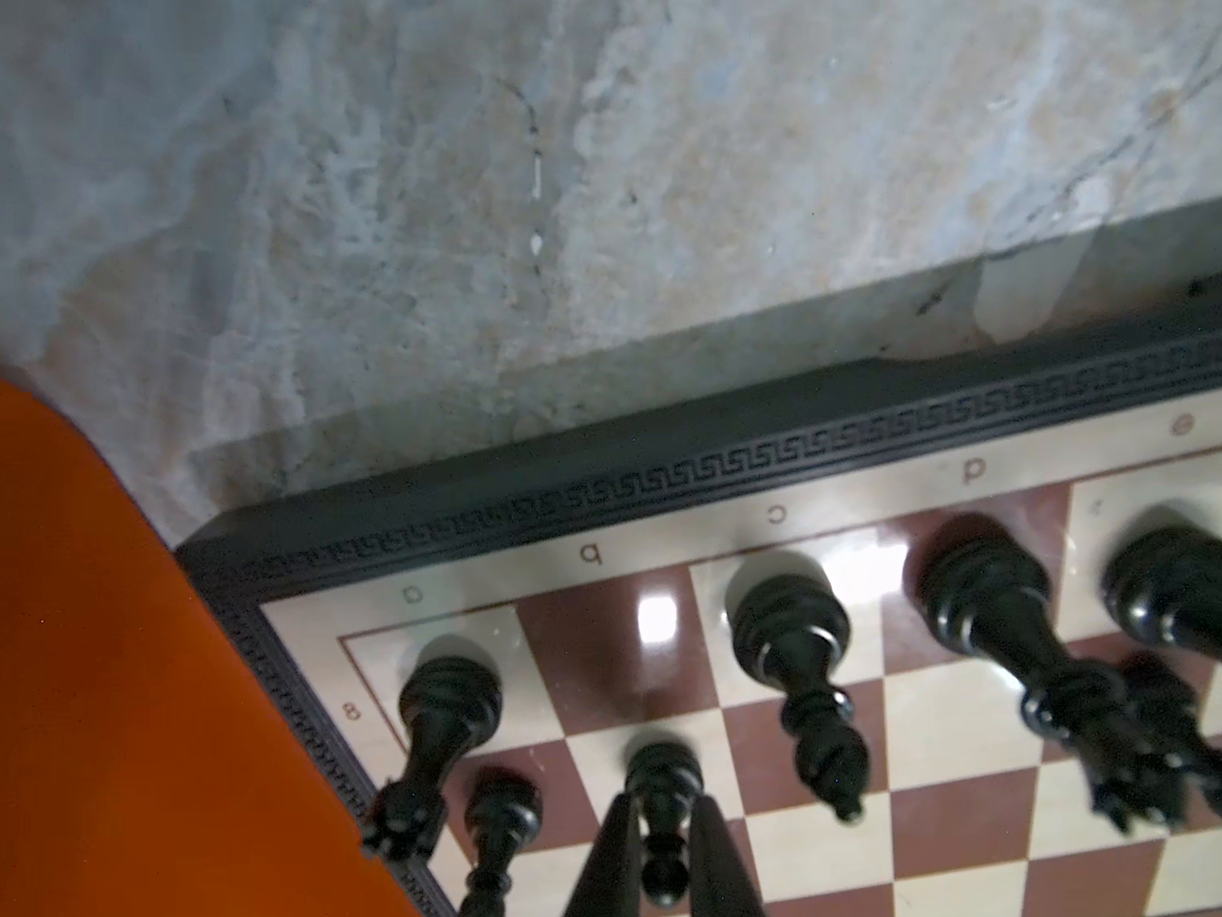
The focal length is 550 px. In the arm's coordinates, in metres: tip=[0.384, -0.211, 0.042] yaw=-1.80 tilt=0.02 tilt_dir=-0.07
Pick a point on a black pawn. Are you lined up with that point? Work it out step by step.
Black pawn: pixel (662, 770)
Where the gripper would land: (657, 761)
Gap right in the image ≈ 0.001 m
Gap up in the image ≈ -0.003 m
Image right, in the arm's axes = (cos(yaw), sin(yaw)) = (cos(-1.80), sin(-1.80)) = (-0.227, -0.974)
Image up, in the arm's axes = (-sin(yaw), cos(yaw)) = (0.974, -0.227)
Move = gap right × image right + gap up × image up = 0.001 × (-0.227, -0.974) + (-0.003) × (0.974, -0.227) = (-0.003, 0.000) m
Goal = tip + move = (0.384, -0.211) + (-0.003, 0.000) = (0.381, -0.211) m
Distance to move = √((-0.003)² + 0.000²) = 0.003 m
Lined up (within 0.02 m)? 0.003 < 0.02, so yes
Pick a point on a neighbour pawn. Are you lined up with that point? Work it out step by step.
Neighbour pawn: pixel (502, 807)
Where the gripper would land: (657, 761)
Gap right in the image ≈ -0.030 m
Gap up in the image ≈ -0.011 m
Image right, in the arm's axes = (cos(yaw), sin(yaw)) = (cos(-1.80), sin(-1.80)) = (-0.227, -0.974)
Image up, in the arm's axes = (-sin(yaw), cos(yaw)) = (0.974, -0.227)
Move = gap right × image right + gap up × image up = -0.030 × (-0.227, -0.974) + (-0.011) × (0.974, -0.227) = (-0.004, 0.032) m
Goal = tip + move = (0.384, -0.211) + (-0.004, 0.032) = (0.380, -0.179) m
Distance to move = √((-0.004)² + 0.032²) = 0.032 m
Lined up (within 0.02 m)? 0.032 ≥ 0.02, so no
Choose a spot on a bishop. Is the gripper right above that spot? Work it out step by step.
Bishop: pixel (796, 647)
Where the gripper would land: (657, 761)
Gap right in the image ≈ 0.022 m
Gap up in the image ≈ 0.031 m
Image right, in the arm's axes = (cos(yaw), sin(yaw)) = (cos(-1.80), sin(-1.80)) = (-0.227, -0.974)
Image up, in the arm's axes = (-sin(yaw), cos(yaw)) = (0.974, -0.227)
Move = gap right × image right + gap up × image up = 0.022 × (-0.227, -0.974) + 0.031 × (0.974, -0.227) = (0.025, -0.028) m
Goal = tip + move = (0.384, -0.211) + (0.025, -0.028) = (0.409, -0.239) m
Distance to move = √(0.025² + (-0.028)²) = 0.038 m
Lined up (within 0.02 m)? 0.038 ≥ 0.02, so no
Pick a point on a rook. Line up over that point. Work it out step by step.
Rook: pixel (445, 704)
Where the gripper would land: (657, 761)
Gap right in the image ≈ -0.036 m
Gap up in the image ≈ 0.016 m
Image right, in the arm's axes = (cos(yaw), sin(yaw)) = (cos(-1.80), sin(-1.80)) = (-0.227, -0.974)
Image up, in the arm's axes = (-sin(yaw), cos(yaw)) = (0.974, -0.227)
Move = gap right × image right + gap up × image up = -0.036 × (-0.227, -0.974) + 0.016 × (0.974, -0.227) = (0.024, 0.031) m
Goal = tip + move = (0.384, -0.211) + (0.024, 0.031) = (0.408, -0.180) m
Distance to move = √(0.024² + 0.031²) = 0.039 m
Lined up before the move (within 0.02 m)? 0.039 ≥ 0.02, so no
